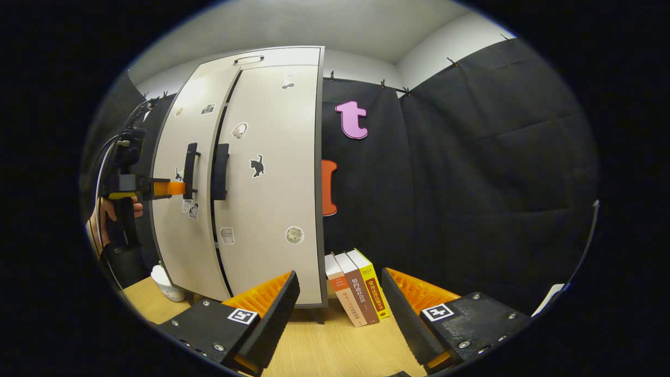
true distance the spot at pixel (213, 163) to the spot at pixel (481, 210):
95.0 cm
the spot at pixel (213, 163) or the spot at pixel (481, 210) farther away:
the spot at pixel (481, 210)
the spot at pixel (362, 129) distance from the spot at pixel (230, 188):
75.8 cm
